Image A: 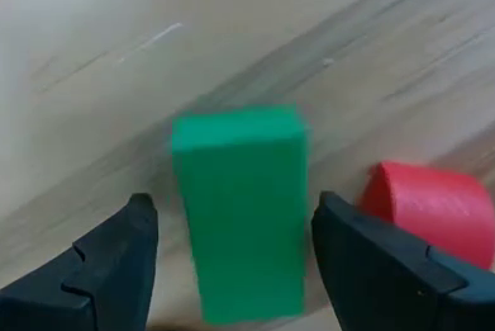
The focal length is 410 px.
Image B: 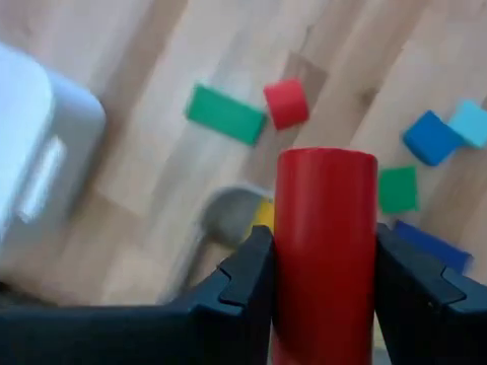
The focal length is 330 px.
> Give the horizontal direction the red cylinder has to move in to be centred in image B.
left
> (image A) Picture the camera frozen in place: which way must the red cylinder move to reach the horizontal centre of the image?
left
